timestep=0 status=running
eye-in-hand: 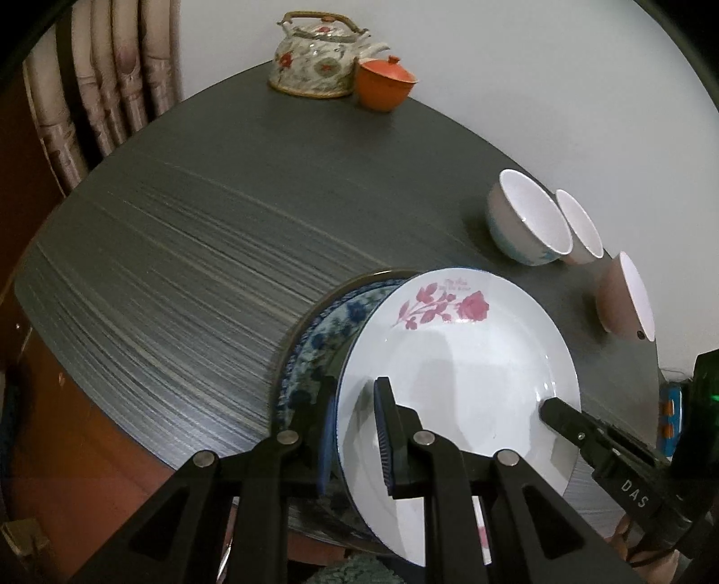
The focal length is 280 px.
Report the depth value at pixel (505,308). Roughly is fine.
roughly 16cm
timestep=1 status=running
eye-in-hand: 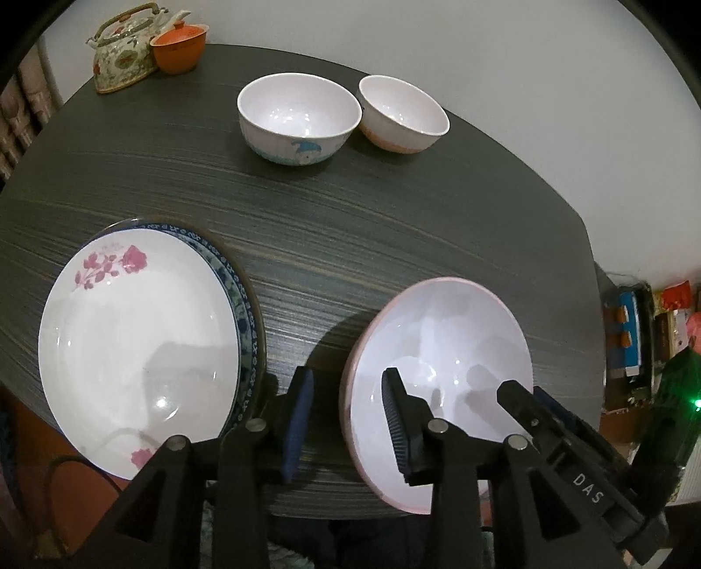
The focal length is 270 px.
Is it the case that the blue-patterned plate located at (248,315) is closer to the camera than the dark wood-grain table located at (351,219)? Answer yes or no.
yes
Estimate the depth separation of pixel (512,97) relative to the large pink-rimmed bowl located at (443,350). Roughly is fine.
roughly 12cm
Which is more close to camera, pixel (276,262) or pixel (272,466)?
pixel (272,466)
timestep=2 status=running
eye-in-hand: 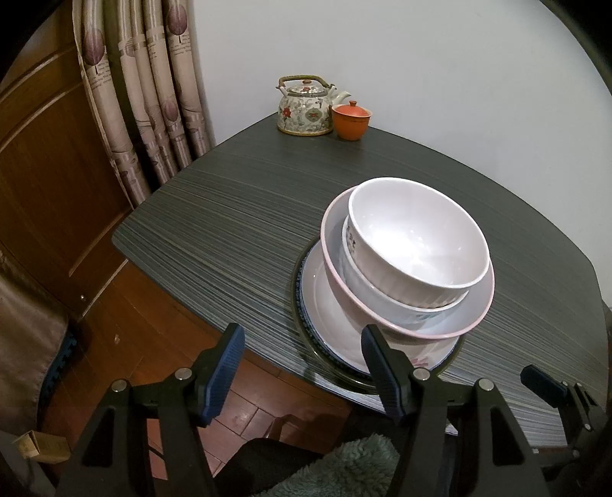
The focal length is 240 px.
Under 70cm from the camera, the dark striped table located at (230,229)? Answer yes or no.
yes
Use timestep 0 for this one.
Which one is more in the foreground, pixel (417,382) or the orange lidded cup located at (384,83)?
pixel (417,382)
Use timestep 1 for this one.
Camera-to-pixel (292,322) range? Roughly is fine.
roughly 20cm
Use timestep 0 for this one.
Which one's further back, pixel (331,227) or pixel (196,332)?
pixel (331,227)
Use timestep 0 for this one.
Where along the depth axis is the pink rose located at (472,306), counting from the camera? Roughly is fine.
roughly 15cm
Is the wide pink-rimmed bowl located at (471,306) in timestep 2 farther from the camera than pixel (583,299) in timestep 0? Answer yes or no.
no
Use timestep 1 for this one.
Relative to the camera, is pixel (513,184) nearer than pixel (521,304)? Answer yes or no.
no
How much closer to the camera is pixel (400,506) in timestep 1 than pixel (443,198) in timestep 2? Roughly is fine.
6cm
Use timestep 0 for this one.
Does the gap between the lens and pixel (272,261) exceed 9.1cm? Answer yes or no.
yes
